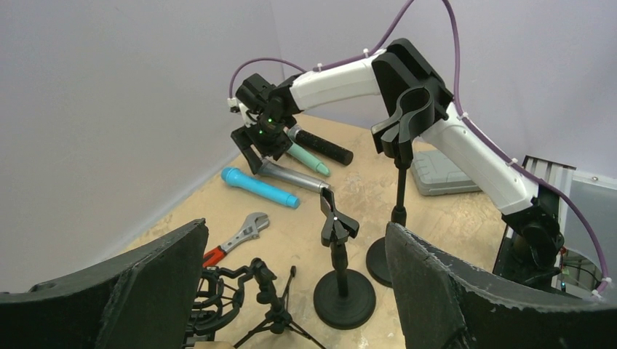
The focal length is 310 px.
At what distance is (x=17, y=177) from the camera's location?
0.545 meters

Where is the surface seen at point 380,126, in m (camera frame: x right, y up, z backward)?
(0.085, 0.064, -0.394)

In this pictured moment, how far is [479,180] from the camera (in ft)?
1.581

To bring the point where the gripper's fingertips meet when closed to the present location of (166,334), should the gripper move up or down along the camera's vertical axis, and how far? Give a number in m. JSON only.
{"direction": "down", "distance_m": 0.028}

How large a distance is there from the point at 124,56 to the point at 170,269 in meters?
0.677

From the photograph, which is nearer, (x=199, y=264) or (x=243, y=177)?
(x=199, y=264)

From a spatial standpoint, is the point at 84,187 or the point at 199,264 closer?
the point at 199,264

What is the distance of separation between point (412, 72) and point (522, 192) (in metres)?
0.240

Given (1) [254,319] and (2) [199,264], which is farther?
(1) [254,319]

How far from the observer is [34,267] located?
0.606 meters

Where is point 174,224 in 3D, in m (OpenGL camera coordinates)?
(-0.334, -0.113, -0.751)

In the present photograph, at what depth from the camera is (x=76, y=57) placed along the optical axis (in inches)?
22.15

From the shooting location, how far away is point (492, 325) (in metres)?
0.063

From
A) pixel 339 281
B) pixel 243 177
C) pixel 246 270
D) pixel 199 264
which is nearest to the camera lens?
pixel 199 264

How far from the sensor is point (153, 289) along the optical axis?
0.094m

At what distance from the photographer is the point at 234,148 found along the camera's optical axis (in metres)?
0.949

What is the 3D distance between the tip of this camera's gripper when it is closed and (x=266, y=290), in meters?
0.305

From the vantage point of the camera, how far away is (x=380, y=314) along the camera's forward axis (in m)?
0.527

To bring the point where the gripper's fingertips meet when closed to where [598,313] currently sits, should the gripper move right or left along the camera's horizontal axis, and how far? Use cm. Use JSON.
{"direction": "right", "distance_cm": 4.8}

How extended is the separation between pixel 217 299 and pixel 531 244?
1.544 ft

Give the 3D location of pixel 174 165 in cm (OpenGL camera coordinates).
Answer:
(-35.5, 3.1, -79.6)

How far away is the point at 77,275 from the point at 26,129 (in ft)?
2.093

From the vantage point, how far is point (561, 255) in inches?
21.47

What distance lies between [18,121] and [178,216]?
1.161 ft

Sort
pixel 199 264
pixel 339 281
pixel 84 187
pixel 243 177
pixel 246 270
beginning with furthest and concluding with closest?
1. pixel 243 177
2. pixel 84 187
3. pixel 339 281
4. pixel 246 270
5. pixel 199 264

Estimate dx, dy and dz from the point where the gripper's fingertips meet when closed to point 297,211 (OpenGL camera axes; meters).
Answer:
(-0.028, -0.055, -0.583)

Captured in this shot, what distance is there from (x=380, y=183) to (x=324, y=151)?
18.4 cm
